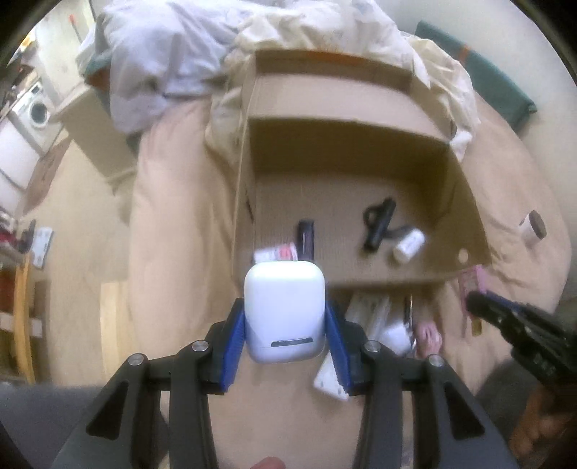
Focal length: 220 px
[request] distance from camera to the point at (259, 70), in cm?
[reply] I'd say 28.3cm.
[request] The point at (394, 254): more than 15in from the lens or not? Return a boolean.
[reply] false
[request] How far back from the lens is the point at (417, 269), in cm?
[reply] The camera is 26.4cm from the point at (417, 269).
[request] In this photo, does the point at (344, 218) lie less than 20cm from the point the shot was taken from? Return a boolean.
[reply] false
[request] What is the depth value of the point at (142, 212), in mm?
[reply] It's about 287mm away.
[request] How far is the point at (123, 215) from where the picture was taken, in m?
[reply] Roughly 0.729m.
